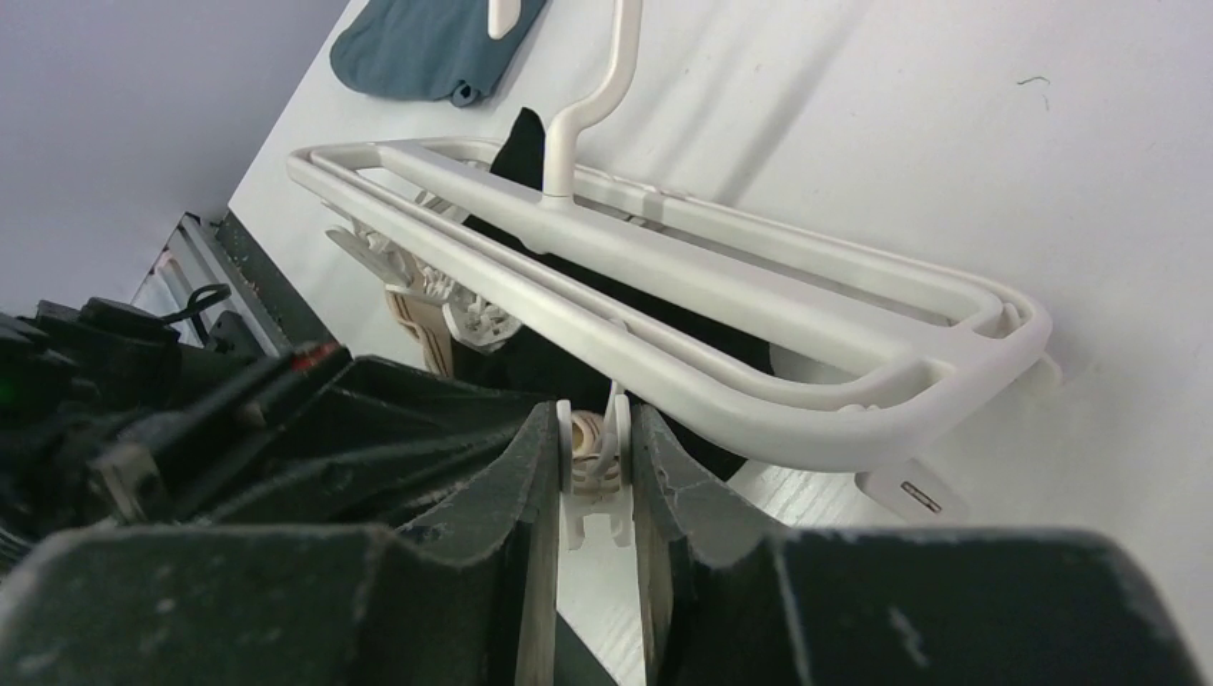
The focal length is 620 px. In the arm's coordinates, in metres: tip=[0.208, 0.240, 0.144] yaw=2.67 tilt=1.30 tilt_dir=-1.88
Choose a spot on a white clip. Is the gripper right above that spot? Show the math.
White clip: at (590, 479)
Spot straight below the gripper: (768, 485)
Error right in the image ≈ -0.001 m
Error up in the image ≈ -0.015 m
Image right, in the arm's axes = (cos(yaw), sin(yaw)) = (cos(2.67), sin(2.67)) = (-0.891, 0.454)
Image up, in the arm's axes = (-sin(yaw), cos(yaw)) = (-0.454, -0.891)
Move = error right · image right + error up · image up = -0.001 · (-0.891, 0.454) + (-0.015) · (-0.454, -0.891) = (0.008, 0.013) m
Target = tip + move = (0.208, 0.240) + (0.008, 0.013) = (0.216, 0.253) m
Distance to move = √(0.008² + 0.013²) = 0.015 m
Lined up (within 0.02 m)? 0.015 < 0.02, so yes
